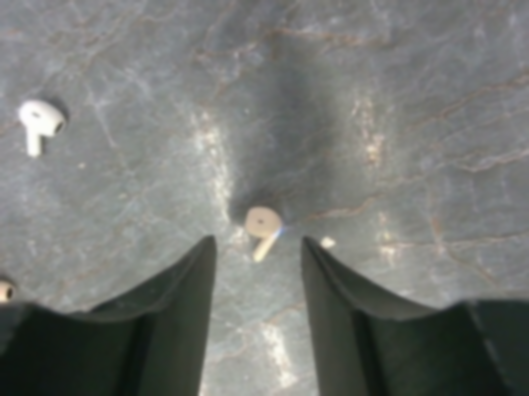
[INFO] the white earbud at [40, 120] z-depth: 15.3 centimeters
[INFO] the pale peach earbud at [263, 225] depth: 16.4 centimeters
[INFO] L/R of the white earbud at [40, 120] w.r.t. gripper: left
